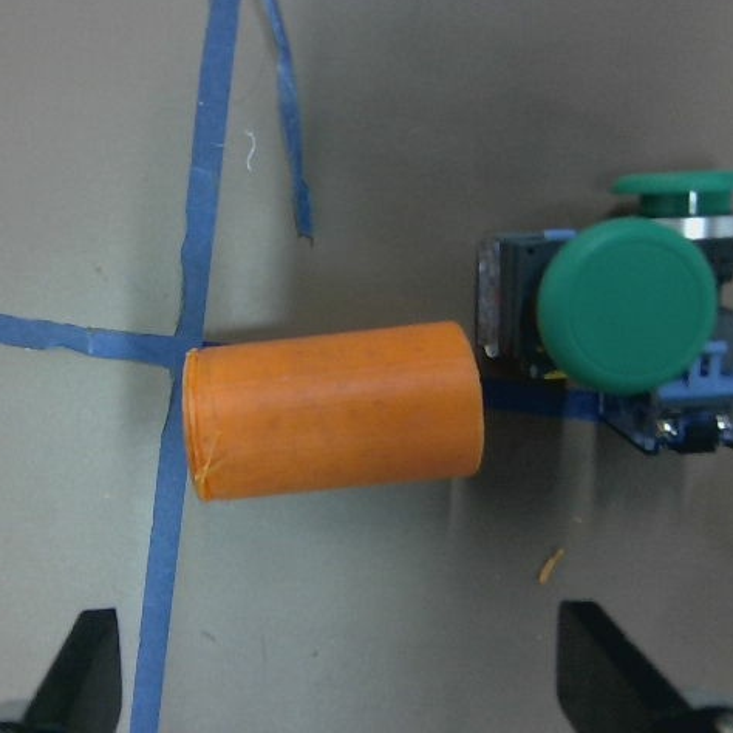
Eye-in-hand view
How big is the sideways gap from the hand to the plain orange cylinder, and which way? Right 0.3 cm.
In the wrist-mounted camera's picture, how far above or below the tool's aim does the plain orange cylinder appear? Up 4.1 cm.
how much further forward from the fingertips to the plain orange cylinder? 3.8 cm.
